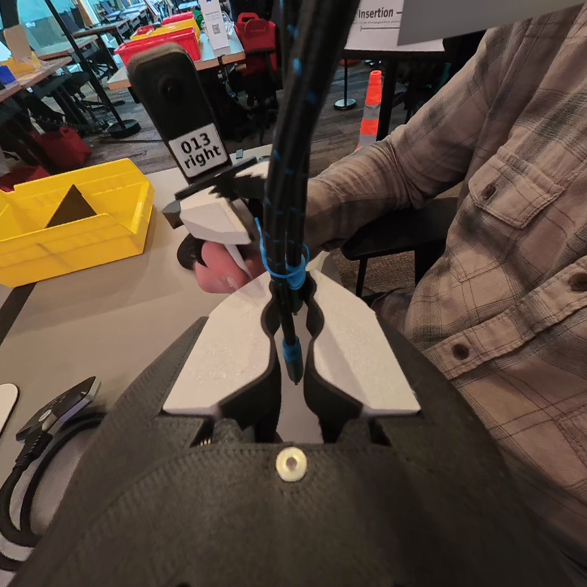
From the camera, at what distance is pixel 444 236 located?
1.222 ft

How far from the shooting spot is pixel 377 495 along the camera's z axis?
4.5 cm

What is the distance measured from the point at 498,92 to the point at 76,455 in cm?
59.9

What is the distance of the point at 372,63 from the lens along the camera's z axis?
11.584 ft

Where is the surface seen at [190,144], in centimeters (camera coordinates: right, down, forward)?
(-8.4, -12.1, 20.1)

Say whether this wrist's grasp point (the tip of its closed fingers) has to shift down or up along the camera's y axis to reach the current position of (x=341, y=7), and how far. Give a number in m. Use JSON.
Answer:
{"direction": "up", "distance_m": 0.033}

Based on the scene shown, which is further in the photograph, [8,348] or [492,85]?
[8,348]

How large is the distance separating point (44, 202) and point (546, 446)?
2.921 feet

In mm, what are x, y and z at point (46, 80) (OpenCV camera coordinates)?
(-2580, -2217, 2568)

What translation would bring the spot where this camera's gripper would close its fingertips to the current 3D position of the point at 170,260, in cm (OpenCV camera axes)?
(-24.1, -5.3, 33.8)

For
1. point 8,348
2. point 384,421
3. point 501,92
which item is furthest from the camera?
point 8,348

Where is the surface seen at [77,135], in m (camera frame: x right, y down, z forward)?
(-2.422, -1.774, 2.762)

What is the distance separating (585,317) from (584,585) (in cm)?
27.7

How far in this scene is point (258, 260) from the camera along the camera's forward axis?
186 millimetres

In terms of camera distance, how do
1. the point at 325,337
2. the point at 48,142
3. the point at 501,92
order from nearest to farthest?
1. the point at 325,337
2. the point at 501,92
3. the point at 48,142

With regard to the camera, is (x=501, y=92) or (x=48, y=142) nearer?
(x=501, y=92)

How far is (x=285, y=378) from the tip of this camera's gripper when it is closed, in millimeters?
211

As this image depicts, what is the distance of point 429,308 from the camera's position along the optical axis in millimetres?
273

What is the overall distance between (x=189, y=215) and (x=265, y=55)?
2.468 m

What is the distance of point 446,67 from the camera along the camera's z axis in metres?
2.182

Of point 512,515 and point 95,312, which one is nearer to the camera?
point 512,515

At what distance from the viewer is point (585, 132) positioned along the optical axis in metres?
0.174

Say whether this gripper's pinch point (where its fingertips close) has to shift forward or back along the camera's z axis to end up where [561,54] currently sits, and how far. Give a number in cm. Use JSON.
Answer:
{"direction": "forward", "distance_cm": 4.3}

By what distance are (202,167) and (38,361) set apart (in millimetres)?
420

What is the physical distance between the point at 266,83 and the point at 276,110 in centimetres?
69.1

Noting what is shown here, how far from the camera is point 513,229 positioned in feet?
0.708

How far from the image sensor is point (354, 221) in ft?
1.187
